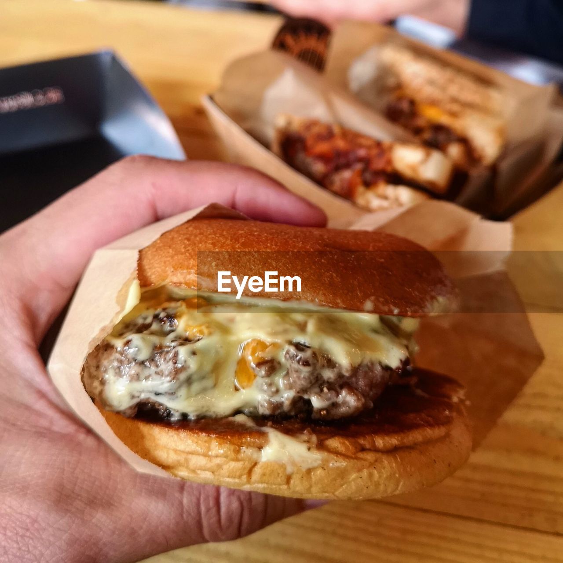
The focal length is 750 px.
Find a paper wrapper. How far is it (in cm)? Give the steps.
Position in the image: (440, 339)
Opposite edges: (64, 323), (517, 305)
Size in the image = sqrt((517 - 64)^2 + (323 - 305)^2) = 453 px
True size: about 17.1 cm
Depth = focal length * true size / size in the image = 750 * 17.1 / 453 = 28.3 cm
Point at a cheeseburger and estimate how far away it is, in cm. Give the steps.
Position in the image: (281, 362)
Opposite edges: (107, 334), (462, 390)
Size in the image = sqrt((462 - 107)^2 + (390 - 334)^2) = 359 px
True size: about 10.7 cm
Depth = focal length * true size / size in the image = 750 * 10.7 / 359 = 22.4 cm
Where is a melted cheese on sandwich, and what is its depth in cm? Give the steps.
Position in the image: (234, 349)
Opposite edges: (106, 369), (414, 329)
Size in the image = sqrt((414 - 106)^2 + (369 - 329)^2) = 311 px
True size: about 9.3 cm
Depth = focal length * true size / size in the image = 750 * 9.3 / 311 = 22.4 cm
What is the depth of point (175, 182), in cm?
29.1
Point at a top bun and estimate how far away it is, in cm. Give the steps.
Position in the image: (306, 258)
Opposite edges: (142, 249), (452, 285)
Size in the image = sqrt((452 - 142)^2 + (285 - 249)^2) = 312 px
True size: about 9.4 cm
Depth = focal length * true size / size in the image = 750 * 9.4 / 312 = 22.6 cm
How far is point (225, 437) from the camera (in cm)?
21.3
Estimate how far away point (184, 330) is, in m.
0.22
